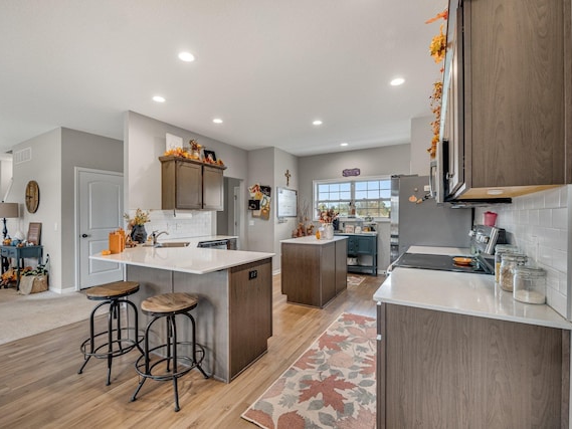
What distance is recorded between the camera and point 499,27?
1.07m

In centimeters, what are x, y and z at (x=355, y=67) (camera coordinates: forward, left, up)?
(273, -69, 147)

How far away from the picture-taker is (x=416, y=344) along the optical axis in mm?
1261

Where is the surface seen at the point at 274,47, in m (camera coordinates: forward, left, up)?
(2.37, 0.10, 1.47)

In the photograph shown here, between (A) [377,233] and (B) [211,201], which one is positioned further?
(A) [377,233]

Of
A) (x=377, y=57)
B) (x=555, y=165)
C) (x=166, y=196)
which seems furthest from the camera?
(x=166, y=196)

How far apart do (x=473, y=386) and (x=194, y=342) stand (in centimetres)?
173

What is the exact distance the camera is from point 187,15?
6.42 feet

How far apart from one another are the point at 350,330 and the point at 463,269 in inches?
58.3

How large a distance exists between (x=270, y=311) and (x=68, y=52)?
9.73 feet

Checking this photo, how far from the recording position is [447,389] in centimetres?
119

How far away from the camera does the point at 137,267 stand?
2.67 meters

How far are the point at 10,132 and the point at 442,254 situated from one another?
22.4 feet

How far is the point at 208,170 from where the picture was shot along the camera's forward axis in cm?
460

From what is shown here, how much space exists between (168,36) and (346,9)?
1406mm

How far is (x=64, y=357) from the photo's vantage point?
2.41m

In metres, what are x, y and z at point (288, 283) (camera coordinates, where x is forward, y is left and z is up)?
(3.90, -0.02, -1.00)

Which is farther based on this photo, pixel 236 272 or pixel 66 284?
pixel 66 284

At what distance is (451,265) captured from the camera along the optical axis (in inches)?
83.8

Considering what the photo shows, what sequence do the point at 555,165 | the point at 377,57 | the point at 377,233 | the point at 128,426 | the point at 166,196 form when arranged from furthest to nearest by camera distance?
the point at 377,233
the point at 166,196
the point at 377,57
the point at 128,426
the point at 555,165

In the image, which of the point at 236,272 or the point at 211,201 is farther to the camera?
the point at 211,201

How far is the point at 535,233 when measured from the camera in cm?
137

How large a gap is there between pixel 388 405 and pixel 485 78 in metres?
1.50
